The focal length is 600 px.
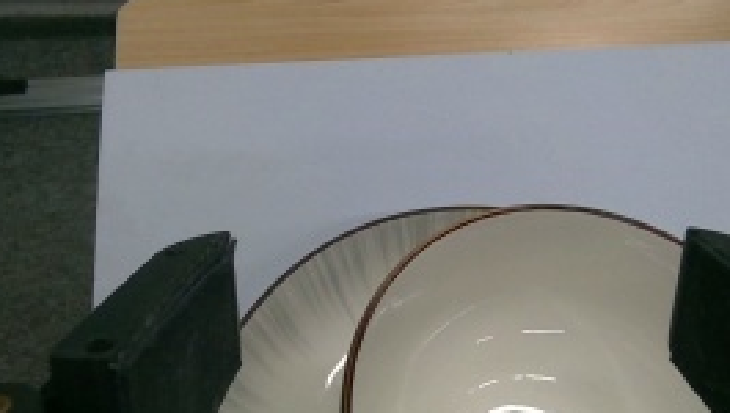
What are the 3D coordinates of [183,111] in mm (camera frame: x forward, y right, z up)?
(269, -80, 42)

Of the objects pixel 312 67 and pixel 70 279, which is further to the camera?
pixel 70 279

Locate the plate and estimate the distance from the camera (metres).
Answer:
(293,356), 0.186 metres

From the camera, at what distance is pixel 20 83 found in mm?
1150

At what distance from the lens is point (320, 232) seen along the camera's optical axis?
0.773 feet

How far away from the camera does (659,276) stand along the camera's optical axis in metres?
0.159

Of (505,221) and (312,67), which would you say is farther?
(312,67)

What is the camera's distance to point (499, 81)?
0.305m

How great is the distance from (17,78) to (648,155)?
1.223 meters

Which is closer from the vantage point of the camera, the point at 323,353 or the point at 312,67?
the point at 323,353

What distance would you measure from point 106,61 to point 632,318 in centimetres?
125.6

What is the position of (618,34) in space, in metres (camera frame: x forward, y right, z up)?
(0.382, 0.164, 0.111)

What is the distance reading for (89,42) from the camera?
1259 millimetres

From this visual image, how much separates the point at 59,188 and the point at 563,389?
103.7 cm

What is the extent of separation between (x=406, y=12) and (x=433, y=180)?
0.155 meters

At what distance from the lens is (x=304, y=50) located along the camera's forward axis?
339mm

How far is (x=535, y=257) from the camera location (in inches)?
6.45

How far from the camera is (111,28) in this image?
1.292 m

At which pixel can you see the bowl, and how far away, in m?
[555, 384], 0.182 m
